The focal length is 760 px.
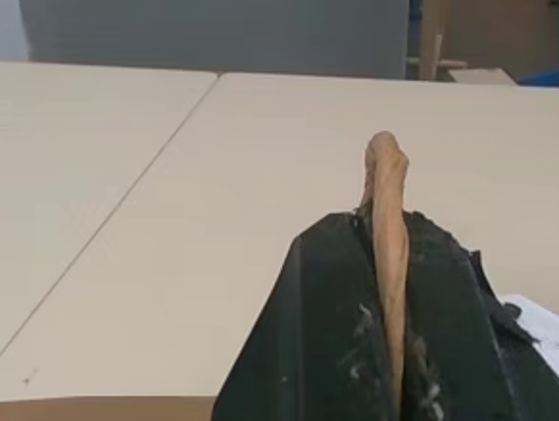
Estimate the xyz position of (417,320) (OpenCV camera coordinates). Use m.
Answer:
(0.012, 0.010, 0.068)

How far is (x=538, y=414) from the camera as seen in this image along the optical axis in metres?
0.062

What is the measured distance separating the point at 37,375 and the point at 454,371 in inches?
12.80

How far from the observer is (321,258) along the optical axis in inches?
2.99

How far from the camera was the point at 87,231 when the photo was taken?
461 mm

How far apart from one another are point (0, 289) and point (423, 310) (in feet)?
1.258

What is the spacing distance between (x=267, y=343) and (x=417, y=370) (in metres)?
0.014

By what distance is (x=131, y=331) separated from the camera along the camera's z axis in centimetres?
38.2

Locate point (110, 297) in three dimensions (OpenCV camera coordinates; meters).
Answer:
(-0.089, 0.045, 0.405)

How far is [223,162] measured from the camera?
0.532 metres

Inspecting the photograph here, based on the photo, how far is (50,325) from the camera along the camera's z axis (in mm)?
386

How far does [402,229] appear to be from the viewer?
0.079 metres

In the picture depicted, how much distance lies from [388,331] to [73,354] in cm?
32.3

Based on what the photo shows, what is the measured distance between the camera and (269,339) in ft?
0.228

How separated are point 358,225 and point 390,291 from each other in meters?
0.012

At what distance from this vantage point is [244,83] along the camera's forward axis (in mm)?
651

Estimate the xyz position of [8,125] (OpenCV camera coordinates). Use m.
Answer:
(-0.208, -0.066, 0.589)
